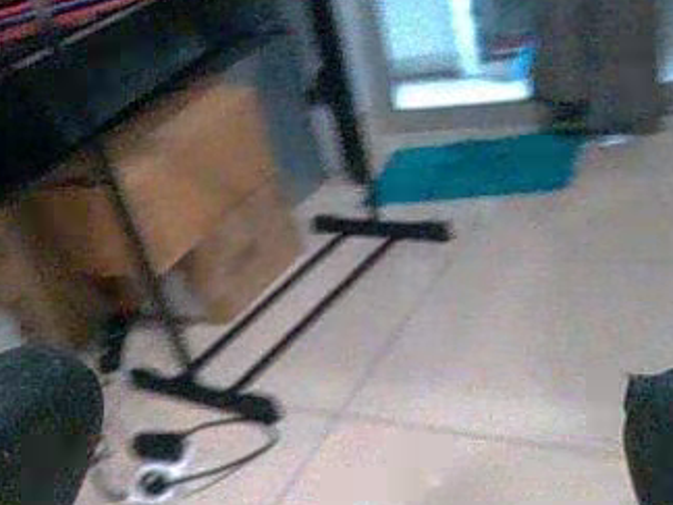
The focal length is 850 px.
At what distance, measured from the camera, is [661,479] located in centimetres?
8.9

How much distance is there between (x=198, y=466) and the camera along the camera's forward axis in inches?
54.82

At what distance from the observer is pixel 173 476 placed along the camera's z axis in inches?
52.11

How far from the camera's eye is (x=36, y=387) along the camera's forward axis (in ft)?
0.24

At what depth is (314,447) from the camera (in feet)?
4.50

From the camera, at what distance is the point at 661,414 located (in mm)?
89

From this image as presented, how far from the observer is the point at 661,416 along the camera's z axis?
8.9cm
